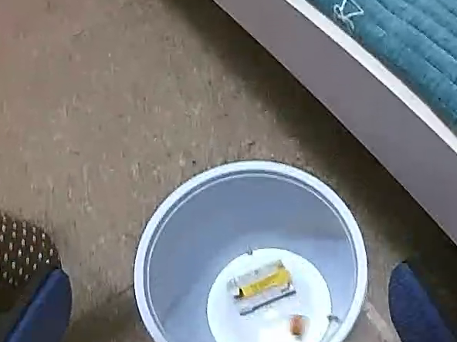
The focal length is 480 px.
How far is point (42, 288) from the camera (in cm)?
9.8
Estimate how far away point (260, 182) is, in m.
0.545
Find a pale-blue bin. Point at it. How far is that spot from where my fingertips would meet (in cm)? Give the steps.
Where the fingertips would meet: pixel (234, 272), depth: about 12.9 cm
Pale-blue bin: pixel (164, 283), depth: about 55.2 cm
Forward = object depth - fingertip depth = 55.2 - 12.9 = 42.3 cm
Right of the fingertips: about -8.1 cm
Down from the fingertips: about 13.5 cm
Distance = sqrt(forward^2 + right^2 + down^2) = sqrt(42.3^2 + (-8.1)^2 + 13.5^2) = 45.1 cm
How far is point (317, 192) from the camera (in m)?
0.502
